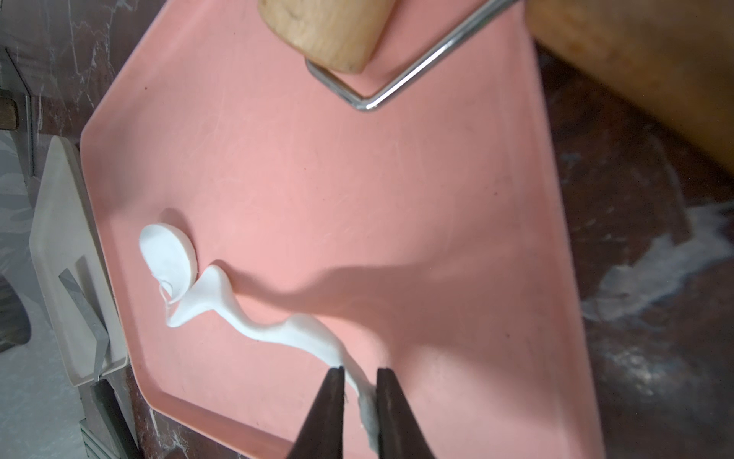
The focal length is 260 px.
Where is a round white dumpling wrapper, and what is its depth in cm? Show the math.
Location: (168, 257)
Edges: (153, 224), (187, 289)
Size in the image = √((187 - 153)² + (289 - 224)²) = 73 px
Real size ≈ 5.2 cm
Depth = focal length · real size / size in the image = 260 · 5.2 / 73 = 18.5 cm
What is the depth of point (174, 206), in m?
0.203
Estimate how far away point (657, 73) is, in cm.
5.0
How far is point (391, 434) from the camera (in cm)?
6.4
